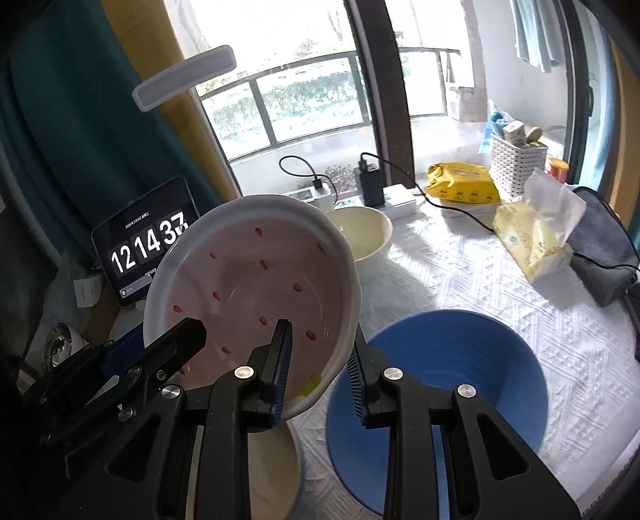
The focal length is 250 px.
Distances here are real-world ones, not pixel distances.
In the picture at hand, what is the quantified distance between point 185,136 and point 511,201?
603mm

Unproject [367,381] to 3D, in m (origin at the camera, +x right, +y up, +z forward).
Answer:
(0.017, -0.040, 0.073)

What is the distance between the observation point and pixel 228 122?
1572mm

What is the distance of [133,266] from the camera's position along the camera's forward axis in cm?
38.1

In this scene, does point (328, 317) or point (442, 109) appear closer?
point (328, 317)

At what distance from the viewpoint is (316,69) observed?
4.435ft

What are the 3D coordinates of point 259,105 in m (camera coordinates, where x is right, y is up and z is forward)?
(-0.415, 1.143, 1.506)

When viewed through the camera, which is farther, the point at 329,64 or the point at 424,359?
the point at 329,64

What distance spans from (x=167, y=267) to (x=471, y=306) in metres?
0.309

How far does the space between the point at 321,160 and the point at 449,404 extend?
6.179ft

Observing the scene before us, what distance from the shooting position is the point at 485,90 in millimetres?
1316

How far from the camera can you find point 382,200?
39.3 cm

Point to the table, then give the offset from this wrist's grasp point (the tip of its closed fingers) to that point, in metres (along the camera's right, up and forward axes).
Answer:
(500, 288), offset (0.238, 0.001, 0.125)

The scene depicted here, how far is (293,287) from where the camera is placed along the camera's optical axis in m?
0.151

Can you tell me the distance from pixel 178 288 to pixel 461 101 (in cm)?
224.4

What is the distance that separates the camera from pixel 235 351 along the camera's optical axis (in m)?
0.141

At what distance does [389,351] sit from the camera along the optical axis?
0.601ft

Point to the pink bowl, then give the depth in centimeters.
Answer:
(256, 296), 15.6 centimeters

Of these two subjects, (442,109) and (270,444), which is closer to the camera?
(270,444)
